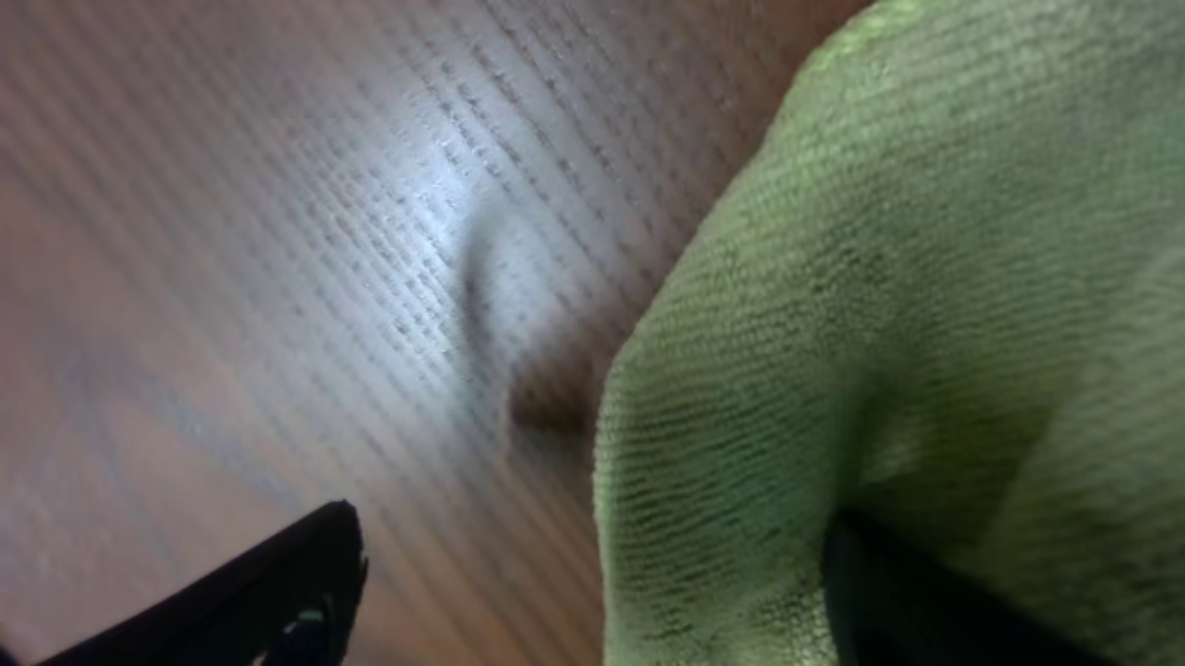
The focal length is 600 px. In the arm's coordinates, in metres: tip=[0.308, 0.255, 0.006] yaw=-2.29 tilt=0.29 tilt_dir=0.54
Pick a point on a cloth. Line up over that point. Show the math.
Cloth: at (902, 354)
Spot straight below the gripper: (593, 532)
Offset right in the picture ≈ 0.042 m
Offset up in the picture ≈ 0.034 m
Picture right, in the arm's axes = (cos(yaw), sin(yaw)) = (cos(-2.29), sin(-2.29)) = (-0.659, -0.752)
Picture up, in the arm's axes = (-sin(yaw), cos(yaw)) = (0.752, -0.659)
Move = offset right × picture right + offset up × picture up = 0.042 × (-0.659, -0.752) + 0.034 × (0.752, -0.659) = (-0.002, -0.054) m
Goal = tip + move = (0.308, 0.255) + (-0.002, -0.054) = (0.306, 0.201) m
Distance to move = √((-0.002)² + (-0.054)²) = 0.054 m
Lined up before the move (within 0.02 m)? 0.054 ≥ 0.02, so no
